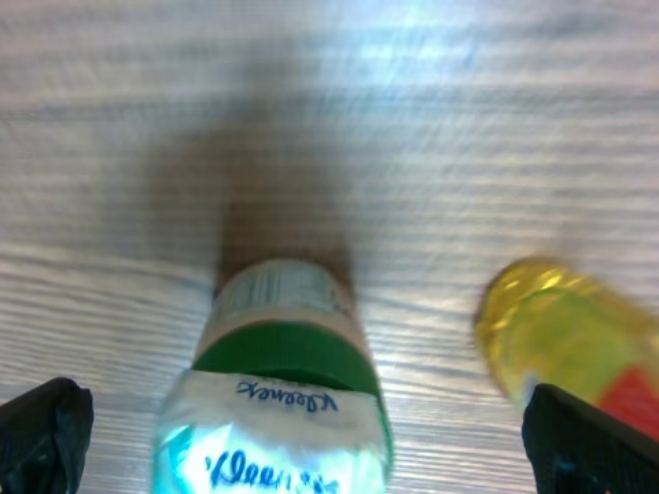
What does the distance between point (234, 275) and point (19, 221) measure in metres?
0.094

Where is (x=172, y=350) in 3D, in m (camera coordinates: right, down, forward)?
(-0.075, 0.049, 0.207)

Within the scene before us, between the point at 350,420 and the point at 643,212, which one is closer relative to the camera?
the point at 350,420

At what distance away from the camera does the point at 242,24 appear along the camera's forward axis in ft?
0.543

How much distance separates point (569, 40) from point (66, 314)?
0.242 meters

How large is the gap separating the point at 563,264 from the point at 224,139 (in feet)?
0.524

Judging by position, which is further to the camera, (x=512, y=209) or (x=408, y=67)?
(x=512, y=209)

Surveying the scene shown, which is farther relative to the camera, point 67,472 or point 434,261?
point 434,261

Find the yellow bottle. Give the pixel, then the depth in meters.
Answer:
(596,364), 0.146 meters

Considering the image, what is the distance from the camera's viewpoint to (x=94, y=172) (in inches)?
7.01

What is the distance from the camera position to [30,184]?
17.7cm

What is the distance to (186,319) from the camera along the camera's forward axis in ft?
0.664

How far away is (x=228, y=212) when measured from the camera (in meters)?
0.188

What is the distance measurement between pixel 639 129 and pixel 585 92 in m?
0.029

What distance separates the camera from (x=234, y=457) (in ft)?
0.309

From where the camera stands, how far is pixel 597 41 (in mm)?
179

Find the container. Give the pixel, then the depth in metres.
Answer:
(278,371), 0.116 metres

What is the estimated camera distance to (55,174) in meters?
0.177

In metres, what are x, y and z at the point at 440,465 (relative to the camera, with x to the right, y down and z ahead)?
(0.059, 0.117, 0.242)
